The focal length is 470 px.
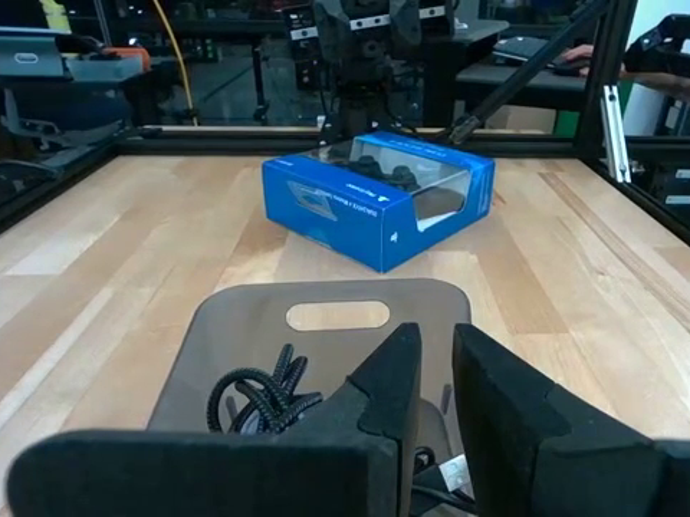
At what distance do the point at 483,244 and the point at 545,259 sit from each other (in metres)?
0.063

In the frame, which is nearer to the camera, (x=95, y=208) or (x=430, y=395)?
(x=430, y=395)

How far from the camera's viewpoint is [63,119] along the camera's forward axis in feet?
9.152

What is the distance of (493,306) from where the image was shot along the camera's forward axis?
37.4cm

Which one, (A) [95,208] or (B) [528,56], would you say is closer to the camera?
(A) [95,208]

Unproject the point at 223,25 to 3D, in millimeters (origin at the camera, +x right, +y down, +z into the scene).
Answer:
(-850, -1656, 3402)

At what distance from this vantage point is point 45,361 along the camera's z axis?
0.336 m

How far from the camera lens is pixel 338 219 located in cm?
43.9

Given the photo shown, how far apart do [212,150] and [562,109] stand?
29.23 inches

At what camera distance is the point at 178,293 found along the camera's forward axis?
0.406 meters

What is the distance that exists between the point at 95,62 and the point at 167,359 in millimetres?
1886

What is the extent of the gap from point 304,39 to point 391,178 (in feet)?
0.639

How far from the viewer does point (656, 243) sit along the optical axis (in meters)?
0.462

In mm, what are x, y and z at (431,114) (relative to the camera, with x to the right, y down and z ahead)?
(217, -358, 1138)

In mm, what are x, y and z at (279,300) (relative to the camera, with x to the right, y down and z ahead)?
(-36, 24, 268)

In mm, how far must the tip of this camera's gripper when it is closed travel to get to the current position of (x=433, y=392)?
183

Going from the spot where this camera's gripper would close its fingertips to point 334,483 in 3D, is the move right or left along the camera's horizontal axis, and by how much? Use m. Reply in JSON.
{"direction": "left", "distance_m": 0.022}

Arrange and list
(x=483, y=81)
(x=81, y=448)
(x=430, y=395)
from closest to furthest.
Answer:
(x=81, y=448) → (x=430, y=395) → (x=483, y=81)

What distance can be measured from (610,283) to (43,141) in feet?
10.644

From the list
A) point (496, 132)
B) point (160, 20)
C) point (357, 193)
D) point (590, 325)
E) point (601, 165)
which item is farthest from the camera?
point (160, 20)

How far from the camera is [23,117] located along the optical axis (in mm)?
2734

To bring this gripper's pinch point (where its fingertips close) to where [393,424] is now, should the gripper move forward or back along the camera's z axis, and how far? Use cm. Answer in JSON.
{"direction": "back", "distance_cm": 4.7}

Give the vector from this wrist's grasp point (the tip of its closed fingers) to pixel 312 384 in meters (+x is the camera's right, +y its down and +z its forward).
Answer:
(-0.041, 0.057, 0.181)

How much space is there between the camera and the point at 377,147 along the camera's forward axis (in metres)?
0.543

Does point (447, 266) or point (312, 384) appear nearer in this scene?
point (312, 384)

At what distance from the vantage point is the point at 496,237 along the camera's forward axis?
484 mm

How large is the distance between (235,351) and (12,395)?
15.9 cm
